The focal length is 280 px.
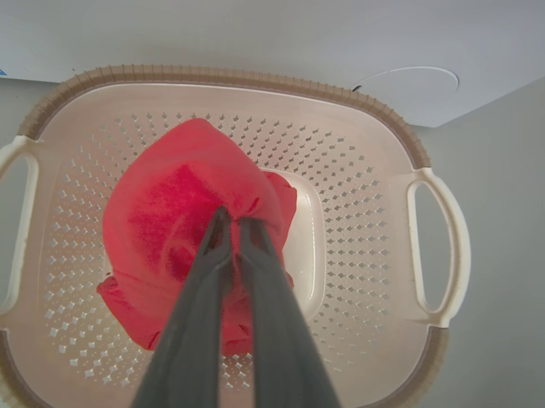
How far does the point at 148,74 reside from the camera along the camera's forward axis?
7.80 inches

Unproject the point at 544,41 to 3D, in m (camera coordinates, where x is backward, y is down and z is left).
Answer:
(-0.224, -0.127, -0.212)

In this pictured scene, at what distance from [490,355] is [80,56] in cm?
60.9

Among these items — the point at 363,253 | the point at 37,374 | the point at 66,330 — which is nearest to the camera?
the point at 37,374

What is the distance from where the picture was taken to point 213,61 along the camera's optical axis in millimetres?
259

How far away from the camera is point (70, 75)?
11.04 inches

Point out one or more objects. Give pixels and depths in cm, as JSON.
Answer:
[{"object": "basket", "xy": [222, 73], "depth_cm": 21.3}]

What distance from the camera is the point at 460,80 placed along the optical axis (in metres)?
0.281

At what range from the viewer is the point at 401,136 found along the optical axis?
0.251 meters

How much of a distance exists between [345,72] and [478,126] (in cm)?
31.7

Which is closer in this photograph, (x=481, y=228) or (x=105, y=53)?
(x=105, y=53)

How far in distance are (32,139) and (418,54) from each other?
30.4 cm

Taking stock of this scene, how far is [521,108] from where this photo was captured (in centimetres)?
49.3

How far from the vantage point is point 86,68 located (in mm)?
269

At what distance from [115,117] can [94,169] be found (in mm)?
49

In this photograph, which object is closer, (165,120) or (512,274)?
(165,120)

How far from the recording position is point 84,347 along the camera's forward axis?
200 mm

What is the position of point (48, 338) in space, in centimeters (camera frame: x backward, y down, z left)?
(-17.7, 9.4, 15.4)
